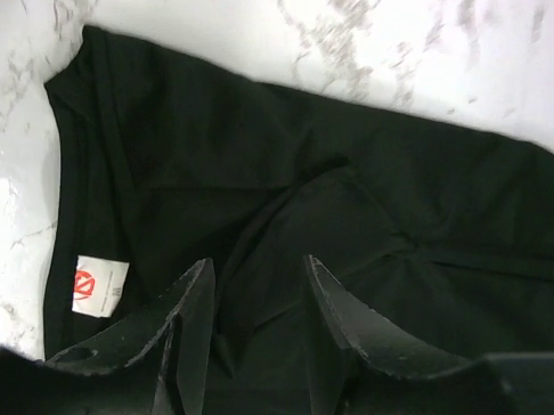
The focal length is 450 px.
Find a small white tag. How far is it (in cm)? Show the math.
Position in the image: (98, 276)
Endpoints: (94, 315), (103, 259)
Size in pixels = √((103 − 94)² + (315 − 259)²) = 57 px
Actual size ≈ 3.0 cm
Distance from the camera = focal length × actual size ÷ size in pixels = 450 × 3.0 ÷ 57 = 23.7 cm
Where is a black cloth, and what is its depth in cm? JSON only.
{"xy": [467, 235], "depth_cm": 32.6}
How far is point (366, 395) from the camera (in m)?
0.06
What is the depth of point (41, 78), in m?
0.22
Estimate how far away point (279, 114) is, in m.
0.26
